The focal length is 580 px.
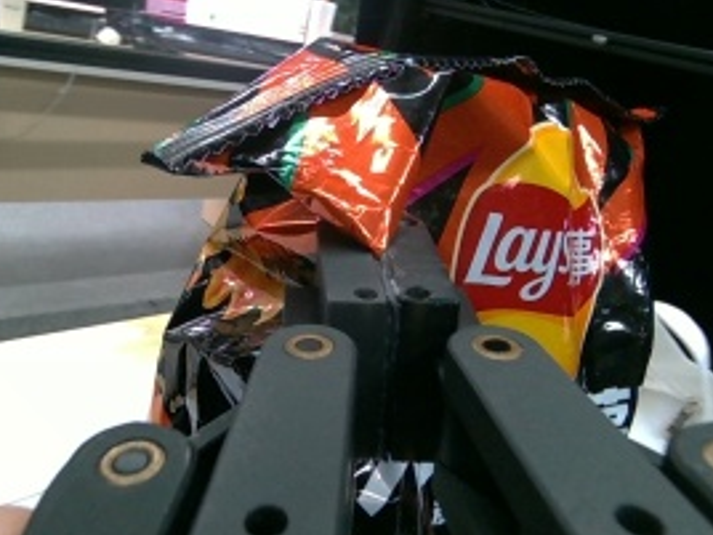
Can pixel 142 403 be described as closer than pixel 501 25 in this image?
Yes

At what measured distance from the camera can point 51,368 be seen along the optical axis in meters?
0.435

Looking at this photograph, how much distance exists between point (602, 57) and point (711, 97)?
0.227m

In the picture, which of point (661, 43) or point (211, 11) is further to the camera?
point (211, 11)

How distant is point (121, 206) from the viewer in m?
2.392

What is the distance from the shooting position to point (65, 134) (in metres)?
1.418

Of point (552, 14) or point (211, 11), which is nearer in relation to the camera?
point (552, 14)

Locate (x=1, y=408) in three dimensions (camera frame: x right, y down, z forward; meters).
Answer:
(-0.247, 0.098, 0.384)

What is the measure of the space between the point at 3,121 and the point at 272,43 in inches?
42.36

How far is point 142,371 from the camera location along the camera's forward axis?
457 millimetres

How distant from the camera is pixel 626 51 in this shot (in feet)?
3.776

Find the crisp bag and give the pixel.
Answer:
(488, 208)

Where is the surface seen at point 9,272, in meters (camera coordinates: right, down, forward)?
(-1.104, 0.018, 1.746)

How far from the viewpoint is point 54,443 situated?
36.9cm

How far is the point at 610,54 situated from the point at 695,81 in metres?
0.163

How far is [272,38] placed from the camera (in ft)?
6.872

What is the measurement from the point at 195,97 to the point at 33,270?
0.788 metres

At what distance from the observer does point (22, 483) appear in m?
0.336
